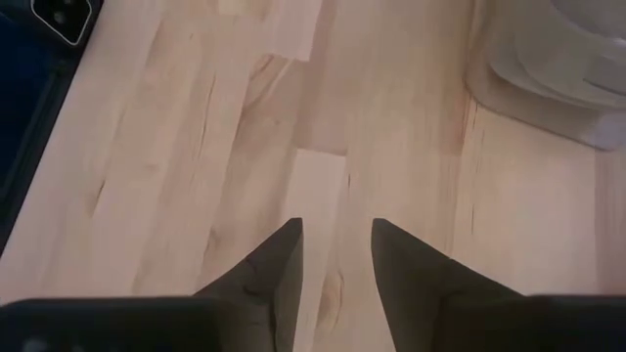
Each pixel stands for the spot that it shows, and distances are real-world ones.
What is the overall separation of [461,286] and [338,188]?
0.192 meters

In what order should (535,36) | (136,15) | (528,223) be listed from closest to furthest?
1. (535,36)
2. (528,223)
3. (136,15)

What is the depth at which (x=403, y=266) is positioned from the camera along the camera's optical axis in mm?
77

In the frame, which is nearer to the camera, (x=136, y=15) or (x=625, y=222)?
(x=625, y=222)

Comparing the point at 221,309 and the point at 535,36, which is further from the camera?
the point at 535,36

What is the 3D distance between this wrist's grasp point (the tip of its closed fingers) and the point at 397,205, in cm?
15.3

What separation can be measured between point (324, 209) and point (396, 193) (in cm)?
5.9

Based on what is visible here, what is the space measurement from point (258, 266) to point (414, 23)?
0.292 m

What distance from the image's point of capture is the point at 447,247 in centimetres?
24.4

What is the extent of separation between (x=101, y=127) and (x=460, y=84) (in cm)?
30.7

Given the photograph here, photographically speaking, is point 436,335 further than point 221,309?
Yes

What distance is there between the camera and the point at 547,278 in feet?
0.788

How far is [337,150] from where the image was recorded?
261mm

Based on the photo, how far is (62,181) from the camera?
9.87 inches

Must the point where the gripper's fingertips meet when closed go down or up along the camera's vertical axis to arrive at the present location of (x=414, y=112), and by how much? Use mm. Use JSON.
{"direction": "up", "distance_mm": 74}

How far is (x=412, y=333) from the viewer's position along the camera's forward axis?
76mm

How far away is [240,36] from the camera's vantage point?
0.929 feet

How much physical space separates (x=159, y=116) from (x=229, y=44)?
0.288ft

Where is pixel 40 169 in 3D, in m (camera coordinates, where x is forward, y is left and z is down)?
(0.252, 0.218, -0.007)

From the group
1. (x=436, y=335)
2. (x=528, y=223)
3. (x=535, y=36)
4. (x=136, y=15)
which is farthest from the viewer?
(x=136, y=15)

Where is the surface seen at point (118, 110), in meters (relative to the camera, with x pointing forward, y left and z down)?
(0.265, 0.162, -0.057)

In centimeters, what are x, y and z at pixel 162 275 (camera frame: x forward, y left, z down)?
(23.6, 11.1, 7.3)

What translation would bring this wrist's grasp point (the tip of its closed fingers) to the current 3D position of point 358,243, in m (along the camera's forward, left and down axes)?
(0.134, -0.025, 0.032)

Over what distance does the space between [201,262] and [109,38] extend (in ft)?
0.709

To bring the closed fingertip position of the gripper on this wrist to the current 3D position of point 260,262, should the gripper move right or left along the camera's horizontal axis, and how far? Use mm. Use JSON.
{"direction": "left", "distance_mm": 22}

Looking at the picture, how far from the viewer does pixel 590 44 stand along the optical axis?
0.627 ft

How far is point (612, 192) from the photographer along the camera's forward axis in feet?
0.841
